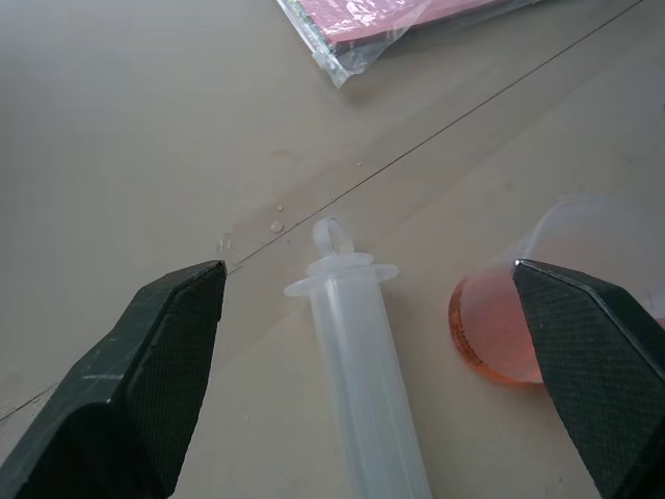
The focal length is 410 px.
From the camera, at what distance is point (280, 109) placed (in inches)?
11.10

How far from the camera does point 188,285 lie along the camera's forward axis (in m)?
0.078

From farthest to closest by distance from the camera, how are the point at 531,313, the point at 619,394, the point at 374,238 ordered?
the point at 374,238 > the point at 531,313 > the point at 619,394

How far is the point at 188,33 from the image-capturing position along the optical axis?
0.973 feet

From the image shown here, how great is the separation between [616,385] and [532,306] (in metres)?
0.030

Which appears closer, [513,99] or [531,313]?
[531,313]

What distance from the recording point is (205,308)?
8.4 cm

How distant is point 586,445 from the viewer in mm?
72

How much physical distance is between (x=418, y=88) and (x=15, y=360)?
301 mm

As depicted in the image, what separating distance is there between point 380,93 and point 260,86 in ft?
0.285

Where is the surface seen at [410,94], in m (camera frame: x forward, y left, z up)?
(0.304, -0.054, 0.112)

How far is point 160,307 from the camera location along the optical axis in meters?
0.070

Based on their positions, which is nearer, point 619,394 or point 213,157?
point 619,394

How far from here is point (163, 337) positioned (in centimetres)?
6.5

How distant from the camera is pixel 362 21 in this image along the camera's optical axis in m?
0.292

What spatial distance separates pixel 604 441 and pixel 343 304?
5.05 inches

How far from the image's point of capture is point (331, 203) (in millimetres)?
257

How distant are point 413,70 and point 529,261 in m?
0.255

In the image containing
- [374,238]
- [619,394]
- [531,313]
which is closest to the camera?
[619,394]

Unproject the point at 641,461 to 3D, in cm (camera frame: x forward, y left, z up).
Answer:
(6.1, -4.5, -3.3)

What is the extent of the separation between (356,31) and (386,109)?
0.057m

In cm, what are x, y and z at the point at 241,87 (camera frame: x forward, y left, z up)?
(28.4, 6.7, 10.9)

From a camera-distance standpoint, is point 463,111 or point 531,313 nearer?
point 531,313
